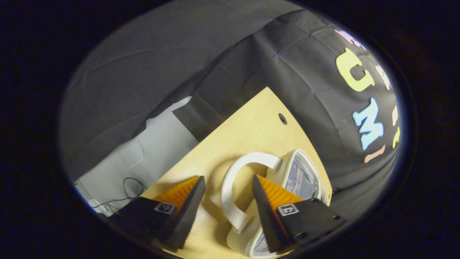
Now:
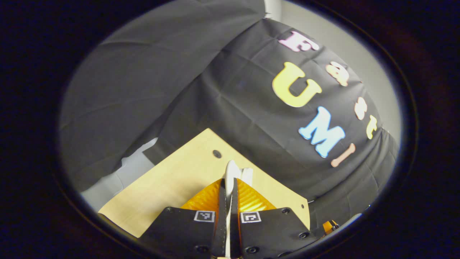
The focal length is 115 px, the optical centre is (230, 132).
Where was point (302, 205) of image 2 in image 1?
[329, 195]
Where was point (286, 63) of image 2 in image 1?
[346, 48]
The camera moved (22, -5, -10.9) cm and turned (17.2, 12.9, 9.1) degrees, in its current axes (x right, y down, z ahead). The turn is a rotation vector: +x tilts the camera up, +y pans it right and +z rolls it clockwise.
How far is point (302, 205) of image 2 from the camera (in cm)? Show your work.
Match in image 1: (329, 195)
Lens distortion: too large to triangulate
Estimated depth ≈ 67.8 cm
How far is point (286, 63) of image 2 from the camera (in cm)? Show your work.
Match in image 1: (346, 48)
Lens distortion: too large to triangulate
Estimated depth ≈ 73.2 cm
